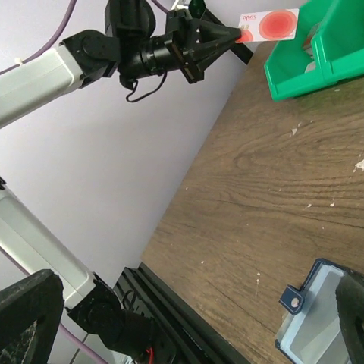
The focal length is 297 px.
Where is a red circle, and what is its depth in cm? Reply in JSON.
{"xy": [268, 25], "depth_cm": 42.8}
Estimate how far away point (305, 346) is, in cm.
26.9
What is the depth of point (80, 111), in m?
0.726
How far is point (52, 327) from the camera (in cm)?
9.0
